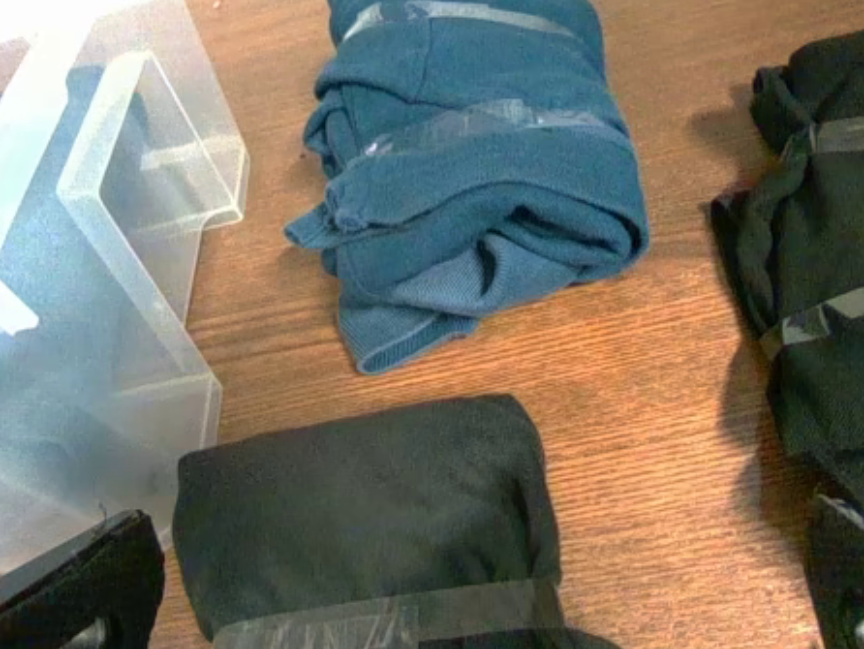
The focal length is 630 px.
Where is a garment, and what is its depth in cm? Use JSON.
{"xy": [477, 214], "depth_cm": 22.3}
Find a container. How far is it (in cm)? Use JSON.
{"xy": [78, 421], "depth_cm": 18.3}
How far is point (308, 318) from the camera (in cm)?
27.9
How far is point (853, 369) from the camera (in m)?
0.19
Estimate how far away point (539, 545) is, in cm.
18.0
